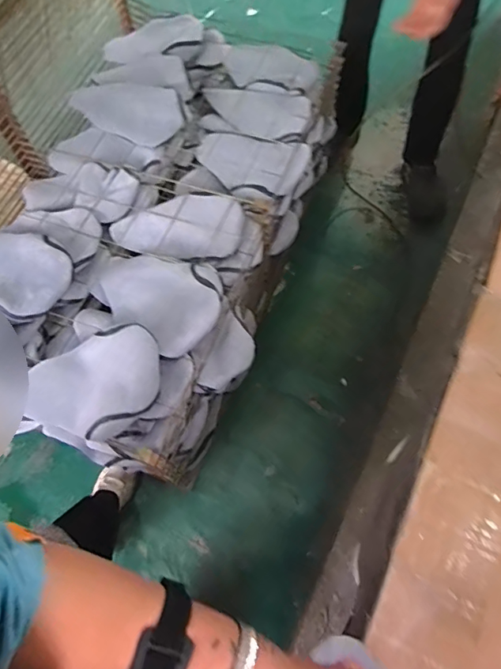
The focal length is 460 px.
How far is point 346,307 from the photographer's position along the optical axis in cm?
148.7

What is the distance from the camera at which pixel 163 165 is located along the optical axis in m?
1.185

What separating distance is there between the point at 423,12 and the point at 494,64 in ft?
4.801

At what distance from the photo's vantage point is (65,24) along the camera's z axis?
118.0 centimetres

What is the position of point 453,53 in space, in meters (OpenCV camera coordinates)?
(0.578, -0.798, 1.311)

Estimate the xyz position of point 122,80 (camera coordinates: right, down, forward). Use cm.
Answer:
(-32.8, -64.9, 118.0)

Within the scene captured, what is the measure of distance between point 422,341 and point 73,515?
1013 mm

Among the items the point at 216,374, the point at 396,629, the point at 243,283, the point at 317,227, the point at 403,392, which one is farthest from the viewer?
the point at 317,227

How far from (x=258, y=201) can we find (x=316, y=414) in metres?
0.629

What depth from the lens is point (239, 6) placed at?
2223 mm

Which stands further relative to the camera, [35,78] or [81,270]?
[35,78]

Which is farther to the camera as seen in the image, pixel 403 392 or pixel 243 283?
pixel 403 392

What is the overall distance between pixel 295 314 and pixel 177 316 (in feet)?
2.076

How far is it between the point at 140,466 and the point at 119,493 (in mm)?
266

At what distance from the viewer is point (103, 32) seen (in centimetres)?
135.3

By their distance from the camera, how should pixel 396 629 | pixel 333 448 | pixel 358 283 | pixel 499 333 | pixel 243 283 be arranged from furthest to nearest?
pixel 358 283 → pixel 333 448 → pixel 243 283 → pixel 499 333 → pixel 396 629

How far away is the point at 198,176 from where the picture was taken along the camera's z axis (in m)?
1.146

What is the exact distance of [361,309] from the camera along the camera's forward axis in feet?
4.881

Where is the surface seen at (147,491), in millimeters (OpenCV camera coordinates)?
(-286, 435, 1280)

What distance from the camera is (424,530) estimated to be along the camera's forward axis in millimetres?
563

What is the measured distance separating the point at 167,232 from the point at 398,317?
2.696 feet

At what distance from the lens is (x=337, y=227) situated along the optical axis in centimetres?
166.8
